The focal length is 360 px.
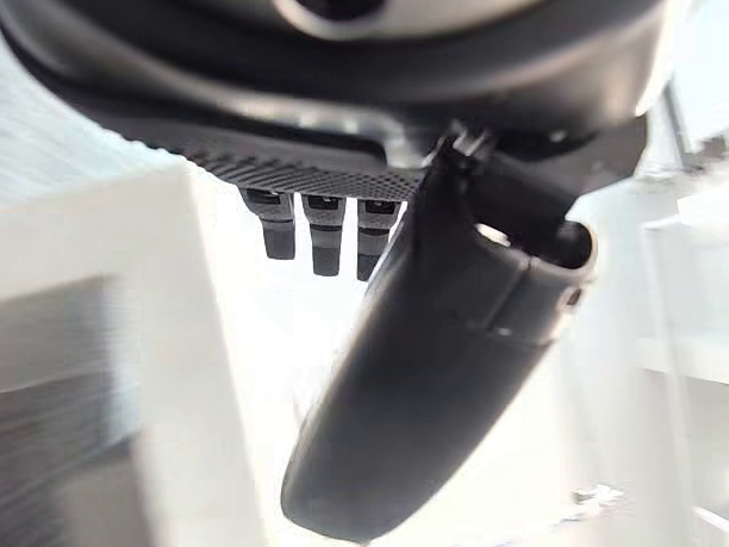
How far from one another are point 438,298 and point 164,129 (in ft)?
0.17

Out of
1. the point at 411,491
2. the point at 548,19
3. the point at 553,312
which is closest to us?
the point at 548,19

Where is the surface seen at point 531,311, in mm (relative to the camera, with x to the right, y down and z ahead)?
(28, 6, 59)

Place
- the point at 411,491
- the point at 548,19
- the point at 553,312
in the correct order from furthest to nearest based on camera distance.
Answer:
1. the point at 411,491
2. the point at 553,312
3. the point at 548,19

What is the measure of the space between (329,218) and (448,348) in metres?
0.09

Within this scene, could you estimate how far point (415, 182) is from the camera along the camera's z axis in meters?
0.07

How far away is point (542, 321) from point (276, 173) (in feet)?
0.19

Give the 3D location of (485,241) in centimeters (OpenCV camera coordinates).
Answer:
(1.9, -0.5, 5.7)

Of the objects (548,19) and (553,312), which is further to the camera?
(553,312)

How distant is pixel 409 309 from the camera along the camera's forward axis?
0.06 meters

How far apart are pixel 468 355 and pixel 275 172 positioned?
5.2cm

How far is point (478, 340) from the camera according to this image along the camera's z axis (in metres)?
0.06

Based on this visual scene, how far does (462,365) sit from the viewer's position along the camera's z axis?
65mm

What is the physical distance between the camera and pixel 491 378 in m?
0.07

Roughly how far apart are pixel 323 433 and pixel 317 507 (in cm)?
2.4

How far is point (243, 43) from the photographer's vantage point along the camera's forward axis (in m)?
0.04

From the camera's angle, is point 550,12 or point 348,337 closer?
point 550,12

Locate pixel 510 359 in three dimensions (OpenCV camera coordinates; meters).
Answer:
(0.027, 0.016, 0.064)

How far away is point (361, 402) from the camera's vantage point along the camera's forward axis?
0.238 ft

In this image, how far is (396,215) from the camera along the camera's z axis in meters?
0.12

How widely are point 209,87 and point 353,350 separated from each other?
49 mm

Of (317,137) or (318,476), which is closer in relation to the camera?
(317,137)

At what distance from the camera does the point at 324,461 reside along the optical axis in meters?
0.08
